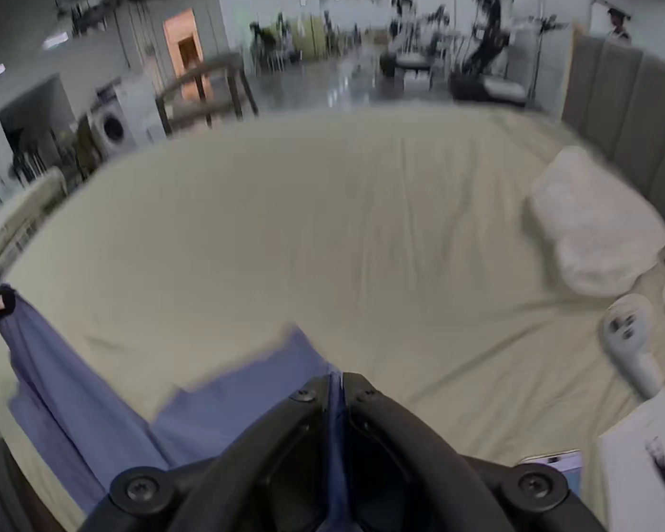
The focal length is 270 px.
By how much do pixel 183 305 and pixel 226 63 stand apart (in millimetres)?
1938

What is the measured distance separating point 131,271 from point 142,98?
3.01m

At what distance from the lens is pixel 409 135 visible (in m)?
0.57

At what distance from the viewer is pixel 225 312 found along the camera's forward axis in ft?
1.02

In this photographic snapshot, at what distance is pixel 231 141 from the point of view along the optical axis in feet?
2.33

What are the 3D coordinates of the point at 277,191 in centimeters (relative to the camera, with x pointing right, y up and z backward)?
(-9.9, 13.2, -46.6)

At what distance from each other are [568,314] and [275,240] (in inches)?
15.68

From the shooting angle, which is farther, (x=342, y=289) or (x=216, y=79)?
(x=216, y=79)

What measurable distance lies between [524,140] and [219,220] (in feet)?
2.36

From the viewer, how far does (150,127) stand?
5.743 ft

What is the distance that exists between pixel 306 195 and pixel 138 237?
34.6cm

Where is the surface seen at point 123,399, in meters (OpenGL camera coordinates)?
(-0.255, -0.162, -0.239)

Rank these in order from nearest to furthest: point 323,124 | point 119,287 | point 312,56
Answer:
point 119,287 → point 323,124 → point 312,56

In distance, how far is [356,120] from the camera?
0.68 metres

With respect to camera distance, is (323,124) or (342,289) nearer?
(342,289)

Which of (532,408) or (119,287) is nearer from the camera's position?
(532,408)

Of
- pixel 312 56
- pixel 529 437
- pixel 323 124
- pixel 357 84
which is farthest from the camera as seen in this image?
pixel 312 56

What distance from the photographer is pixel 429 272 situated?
30.9 centimetres

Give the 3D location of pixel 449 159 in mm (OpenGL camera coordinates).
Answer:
(230, 210, -475)

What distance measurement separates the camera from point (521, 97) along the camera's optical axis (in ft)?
5.35

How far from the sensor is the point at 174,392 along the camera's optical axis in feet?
0.79

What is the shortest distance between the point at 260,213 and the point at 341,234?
150 millimetres

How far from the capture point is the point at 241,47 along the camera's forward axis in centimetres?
514.2
